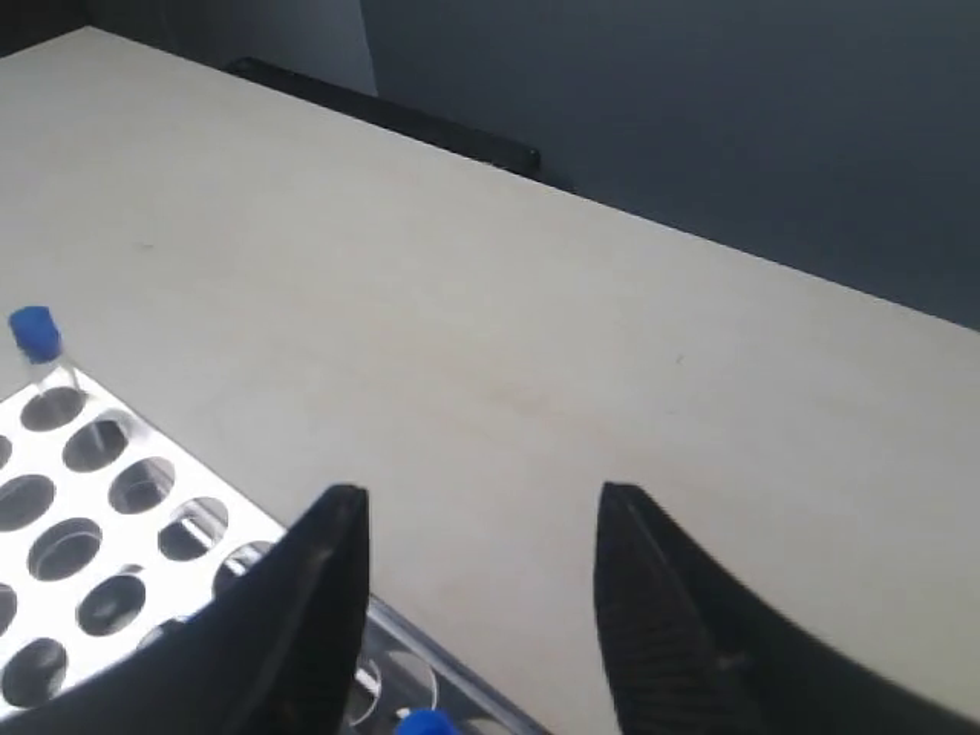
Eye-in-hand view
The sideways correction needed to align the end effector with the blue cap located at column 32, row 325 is 13.7 cm to the left.
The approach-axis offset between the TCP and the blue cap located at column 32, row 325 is 11.9 cm.
